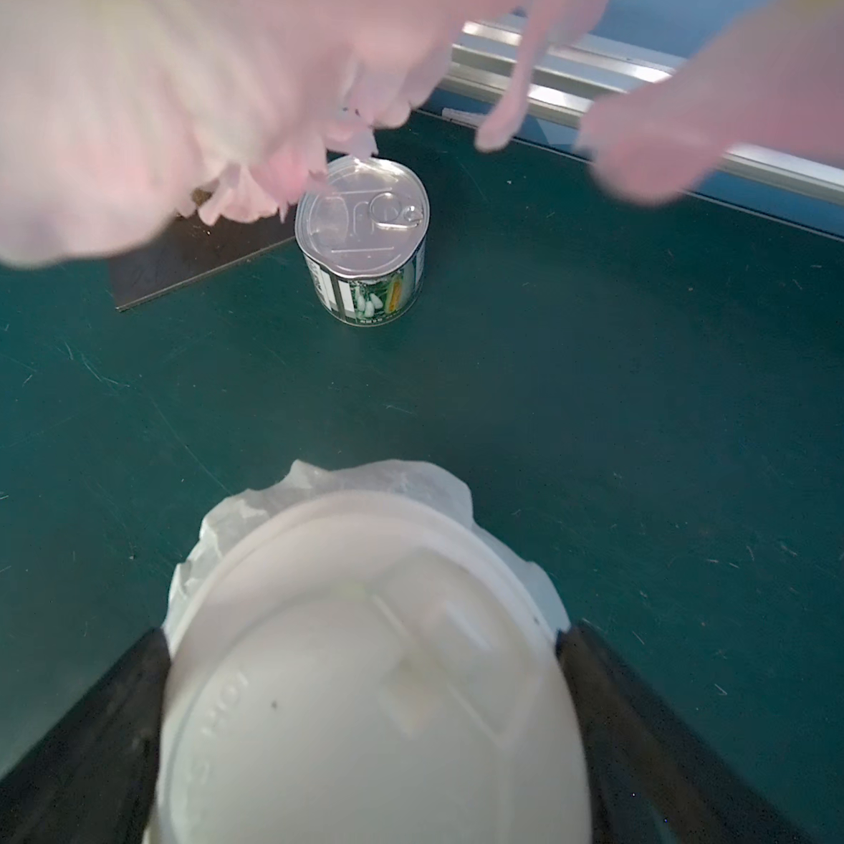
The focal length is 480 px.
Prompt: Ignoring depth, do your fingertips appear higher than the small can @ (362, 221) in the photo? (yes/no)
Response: No.

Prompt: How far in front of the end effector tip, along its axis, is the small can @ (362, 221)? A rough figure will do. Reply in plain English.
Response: Depth-wise, along the approach, the small can @ (362, 221) lies in front of the fingers by 23 cm.

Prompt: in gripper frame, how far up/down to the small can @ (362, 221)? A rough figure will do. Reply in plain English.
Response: In the end effector's frame, the vertical correction needed to align with the small can @ (362, 221) is 5 cm up.

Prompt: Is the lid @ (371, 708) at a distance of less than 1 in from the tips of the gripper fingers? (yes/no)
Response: yes

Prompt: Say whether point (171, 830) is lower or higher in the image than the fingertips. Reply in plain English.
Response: Point (171, 830) is lower in the image.

